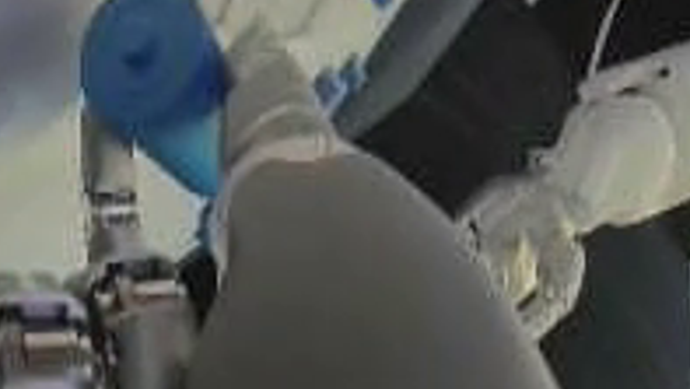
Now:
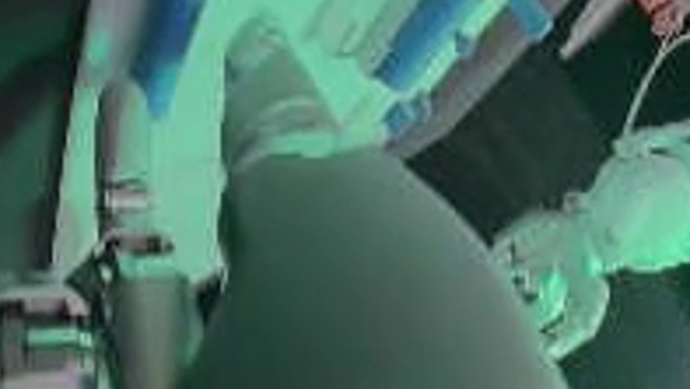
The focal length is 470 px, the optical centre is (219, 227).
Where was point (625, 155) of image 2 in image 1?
[592, 100]
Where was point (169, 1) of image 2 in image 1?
out of view
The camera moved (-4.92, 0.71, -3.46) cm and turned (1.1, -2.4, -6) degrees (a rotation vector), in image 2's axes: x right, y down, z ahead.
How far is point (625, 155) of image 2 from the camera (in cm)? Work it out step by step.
In image 1: (592, 100)
Lens distortion: too large to triangulate
Depth ≈ 36.3 cm
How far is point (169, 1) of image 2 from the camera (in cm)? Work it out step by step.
In image 1: out of view, so can't triangulate
Depth ≈ 11.0 cm
